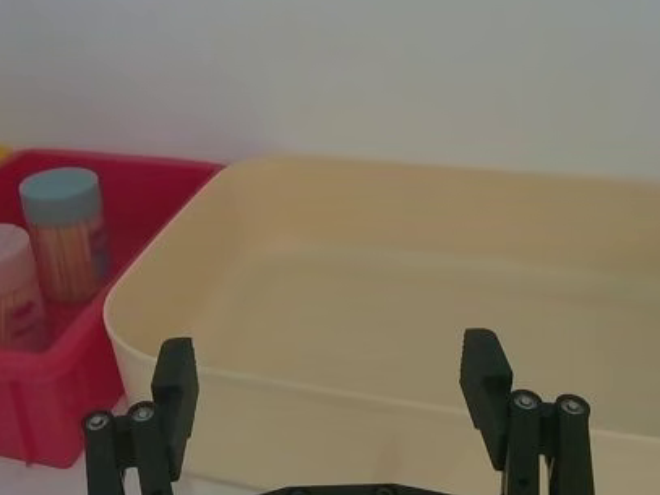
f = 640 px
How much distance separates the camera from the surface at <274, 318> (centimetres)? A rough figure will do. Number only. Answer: 42
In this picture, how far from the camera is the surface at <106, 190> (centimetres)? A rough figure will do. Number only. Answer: 50
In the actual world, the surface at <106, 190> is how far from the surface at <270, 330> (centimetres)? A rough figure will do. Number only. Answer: 19
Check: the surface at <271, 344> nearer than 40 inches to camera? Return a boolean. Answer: true
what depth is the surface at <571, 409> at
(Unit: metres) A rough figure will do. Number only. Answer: 0.15
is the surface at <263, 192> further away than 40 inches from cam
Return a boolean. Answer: false
